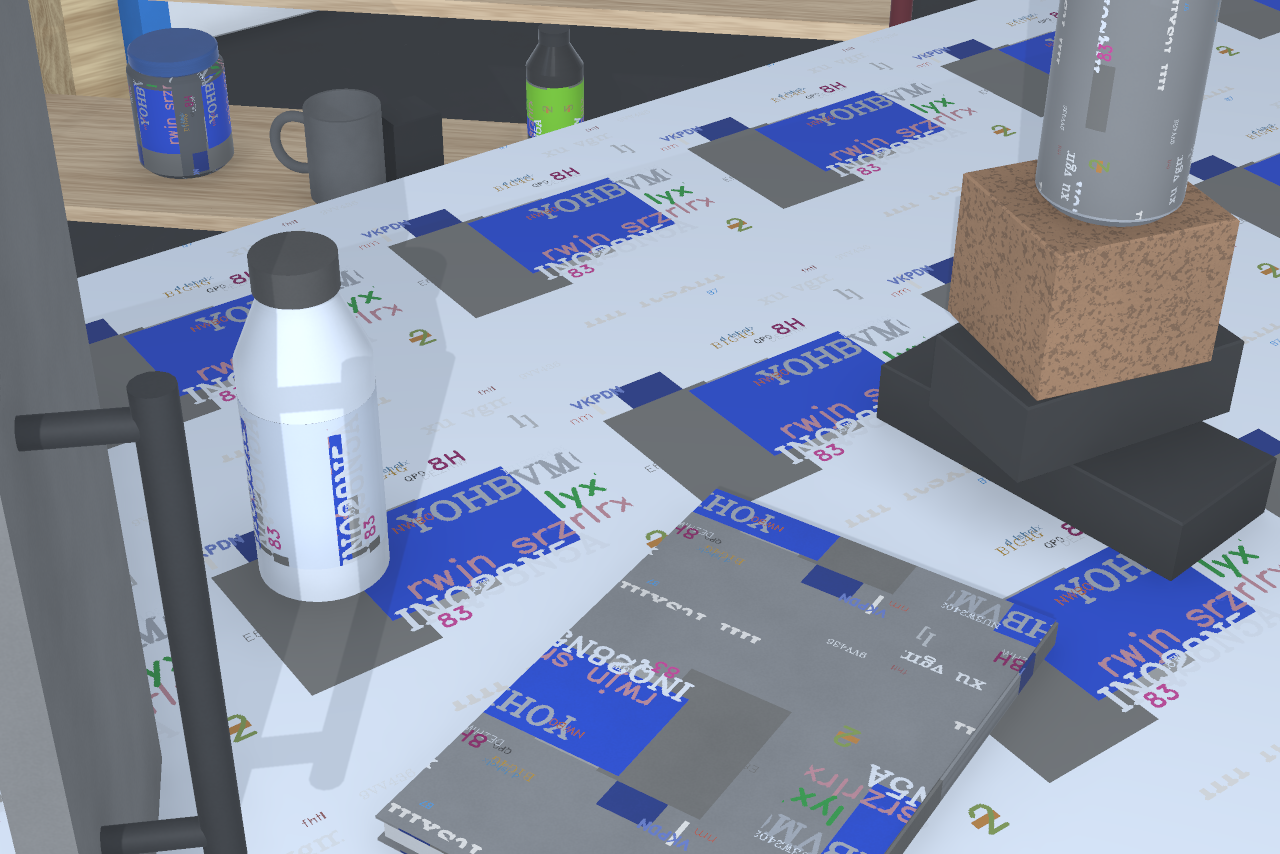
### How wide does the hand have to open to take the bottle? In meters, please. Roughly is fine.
0.05m

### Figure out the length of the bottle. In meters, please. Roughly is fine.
0.14m

